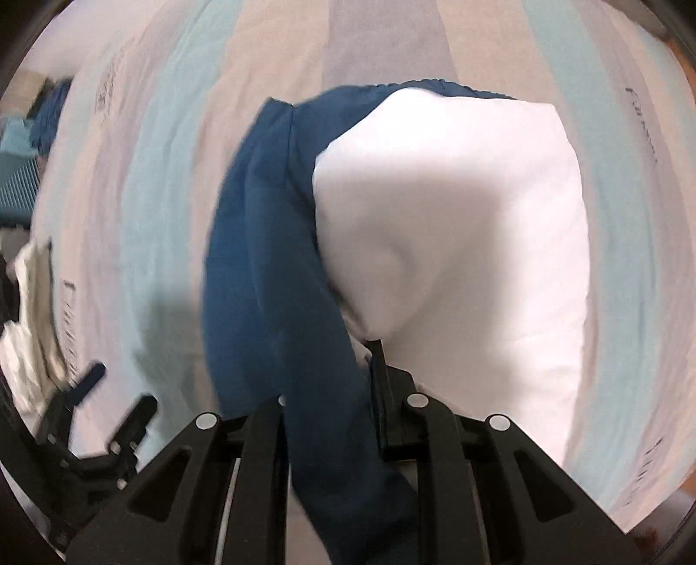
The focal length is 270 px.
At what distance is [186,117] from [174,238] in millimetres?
148

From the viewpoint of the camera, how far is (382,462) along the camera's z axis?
0.066 metres

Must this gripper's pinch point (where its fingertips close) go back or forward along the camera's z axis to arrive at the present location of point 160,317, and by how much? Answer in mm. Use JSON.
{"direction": "forward", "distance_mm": 87}

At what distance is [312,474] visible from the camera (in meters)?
0.062

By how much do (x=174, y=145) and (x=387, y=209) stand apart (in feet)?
0.883

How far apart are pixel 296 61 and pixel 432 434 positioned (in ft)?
1.041

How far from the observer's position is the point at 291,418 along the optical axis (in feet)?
0.220

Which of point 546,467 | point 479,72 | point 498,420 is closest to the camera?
point 546,467

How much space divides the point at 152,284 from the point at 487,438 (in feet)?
0.964

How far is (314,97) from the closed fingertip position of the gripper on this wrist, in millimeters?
222

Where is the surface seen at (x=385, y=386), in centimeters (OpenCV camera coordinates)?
(1.0, 3.3, 8.3)

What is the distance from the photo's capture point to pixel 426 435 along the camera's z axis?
2.44 inches

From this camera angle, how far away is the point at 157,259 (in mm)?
219

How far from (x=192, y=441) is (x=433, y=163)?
14.1cm

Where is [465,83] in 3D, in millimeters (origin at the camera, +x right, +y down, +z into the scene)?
(105, -190, 187)

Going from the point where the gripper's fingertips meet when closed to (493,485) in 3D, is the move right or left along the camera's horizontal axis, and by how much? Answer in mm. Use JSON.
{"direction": "right", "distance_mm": 34}

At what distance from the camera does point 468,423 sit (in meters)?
0.070

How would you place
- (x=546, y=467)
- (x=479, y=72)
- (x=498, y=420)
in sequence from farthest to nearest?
(x=479, y=72) > (x=498, y=420) > (x=546, y=467)

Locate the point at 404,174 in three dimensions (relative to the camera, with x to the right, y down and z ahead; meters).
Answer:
(0.023, -0.050, 0.115)

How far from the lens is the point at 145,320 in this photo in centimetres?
22.0

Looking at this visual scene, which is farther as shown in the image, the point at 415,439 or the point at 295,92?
the point at 295,92

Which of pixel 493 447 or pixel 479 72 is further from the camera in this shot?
pixel 479 72

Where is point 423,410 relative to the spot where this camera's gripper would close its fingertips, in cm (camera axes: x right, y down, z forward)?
(1.9, 0.0, -5.9)

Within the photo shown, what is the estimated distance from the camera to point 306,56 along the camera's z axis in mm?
203

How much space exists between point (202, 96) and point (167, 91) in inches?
3.57

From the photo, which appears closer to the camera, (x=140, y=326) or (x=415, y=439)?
(x=415, y=439)

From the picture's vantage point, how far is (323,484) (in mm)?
61
